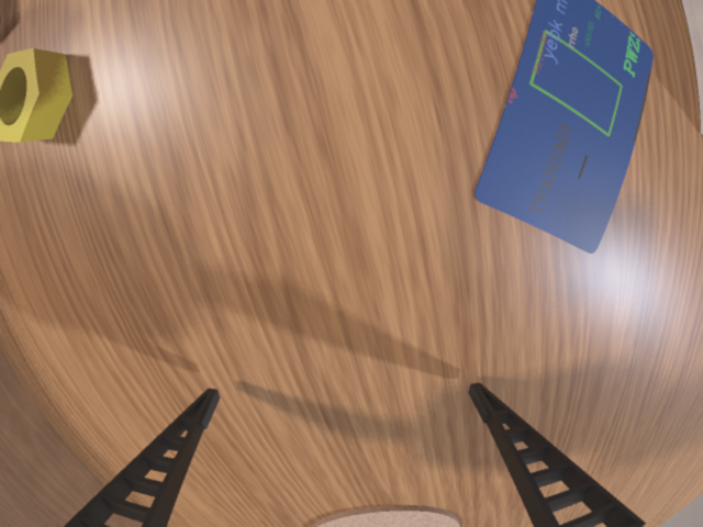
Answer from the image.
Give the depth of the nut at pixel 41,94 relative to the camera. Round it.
0.06 metres
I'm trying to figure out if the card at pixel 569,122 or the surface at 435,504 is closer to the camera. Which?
the card at pixel 569,122
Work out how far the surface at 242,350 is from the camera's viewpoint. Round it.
0.11 metres
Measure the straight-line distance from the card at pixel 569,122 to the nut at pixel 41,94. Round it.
0.17 metres
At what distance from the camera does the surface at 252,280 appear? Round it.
0.10 metres
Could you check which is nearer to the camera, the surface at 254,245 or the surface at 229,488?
the surface at 254,245
